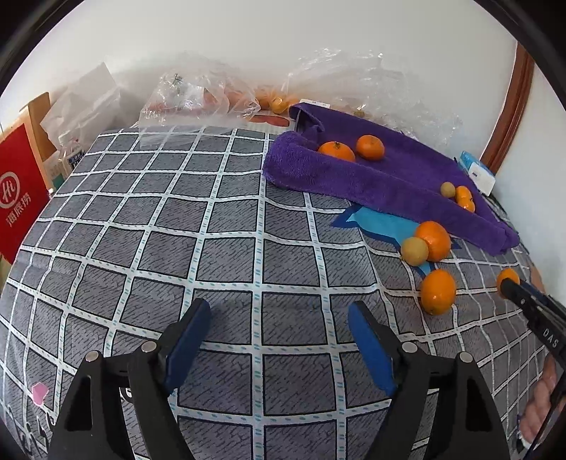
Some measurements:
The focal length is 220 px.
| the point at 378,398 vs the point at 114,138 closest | The point at 378,398 |
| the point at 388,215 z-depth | 20 cm |
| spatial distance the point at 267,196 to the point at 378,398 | 17 cm |
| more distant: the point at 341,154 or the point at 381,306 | The point at 341,154 |
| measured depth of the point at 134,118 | 37 cm |
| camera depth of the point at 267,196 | 18 cm |
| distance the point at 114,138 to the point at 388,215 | 35 cm |
